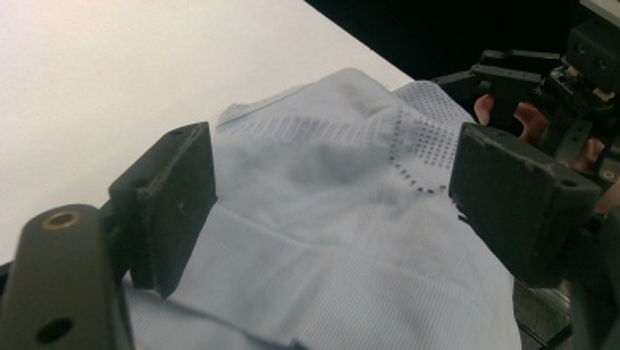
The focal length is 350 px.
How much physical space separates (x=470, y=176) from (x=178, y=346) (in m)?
0.155

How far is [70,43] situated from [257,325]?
0.825ft

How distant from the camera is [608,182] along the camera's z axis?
0.657ft

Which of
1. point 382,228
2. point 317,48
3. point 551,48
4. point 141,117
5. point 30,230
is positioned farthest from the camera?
point 551,48

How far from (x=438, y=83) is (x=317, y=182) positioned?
0.134 meters

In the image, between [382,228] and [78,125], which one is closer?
[382,228]

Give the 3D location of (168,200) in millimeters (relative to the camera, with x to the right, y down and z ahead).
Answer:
(-33, 6, 80)

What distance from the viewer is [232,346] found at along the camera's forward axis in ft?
0.582

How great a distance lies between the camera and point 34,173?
0.191 meters

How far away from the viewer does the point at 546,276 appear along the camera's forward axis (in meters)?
0.080

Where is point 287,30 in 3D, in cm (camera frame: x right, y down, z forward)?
(-2.6, -17.1, 40.8)

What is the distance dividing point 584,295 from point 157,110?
0.262m

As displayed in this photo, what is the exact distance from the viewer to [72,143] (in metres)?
0.212

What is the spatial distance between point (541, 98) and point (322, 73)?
209 millimetres

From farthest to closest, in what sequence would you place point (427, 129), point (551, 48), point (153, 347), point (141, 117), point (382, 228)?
point (551, 48) > point (141, 117) > point (427, 129) > point (382, 228) > point (153, 347)

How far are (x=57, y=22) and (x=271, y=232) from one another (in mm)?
243

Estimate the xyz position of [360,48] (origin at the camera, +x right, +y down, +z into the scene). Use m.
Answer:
(0.067, -0.167, 0.453)

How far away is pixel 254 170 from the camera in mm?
215

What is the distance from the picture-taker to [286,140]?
0.220 m

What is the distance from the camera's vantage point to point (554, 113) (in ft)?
0.813

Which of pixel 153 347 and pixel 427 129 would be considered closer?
pixel 153 347

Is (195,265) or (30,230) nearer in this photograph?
(30,230)

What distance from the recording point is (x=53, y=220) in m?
0.070
